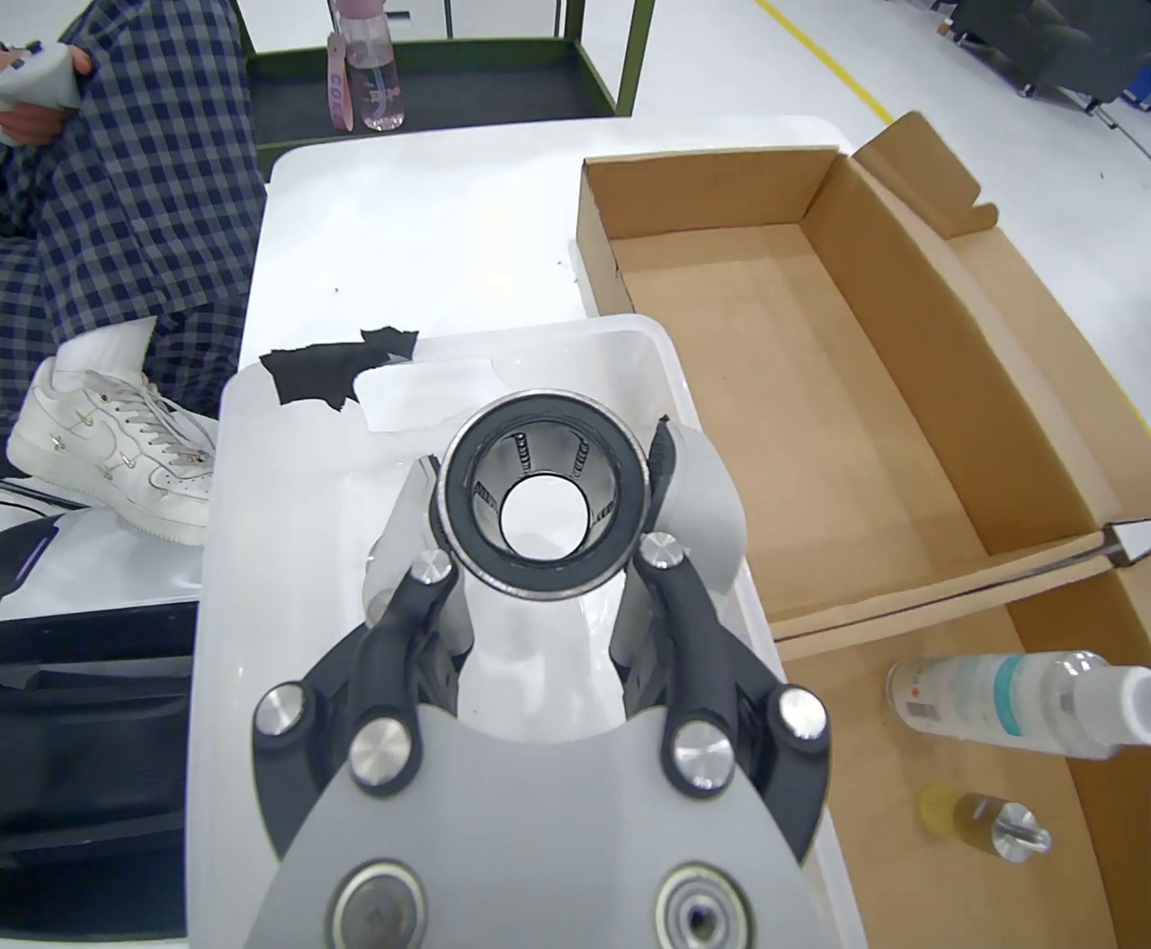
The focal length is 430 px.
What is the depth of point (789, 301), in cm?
33.5
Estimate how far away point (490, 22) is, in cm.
137.2
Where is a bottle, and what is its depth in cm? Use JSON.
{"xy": [361, 24], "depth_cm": 60.2}
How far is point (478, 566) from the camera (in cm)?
9.6
